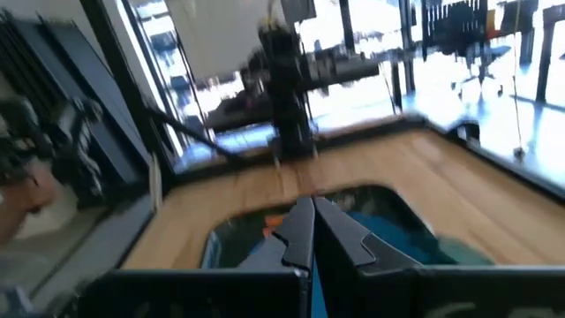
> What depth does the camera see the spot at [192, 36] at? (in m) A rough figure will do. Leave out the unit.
3.15
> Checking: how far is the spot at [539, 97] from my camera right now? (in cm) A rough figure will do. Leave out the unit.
308
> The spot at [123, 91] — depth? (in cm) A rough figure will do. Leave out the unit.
70
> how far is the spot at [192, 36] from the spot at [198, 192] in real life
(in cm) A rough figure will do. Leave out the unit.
291
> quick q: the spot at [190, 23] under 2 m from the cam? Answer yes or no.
no
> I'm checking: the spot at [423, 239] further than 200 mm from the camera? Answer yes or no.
yes
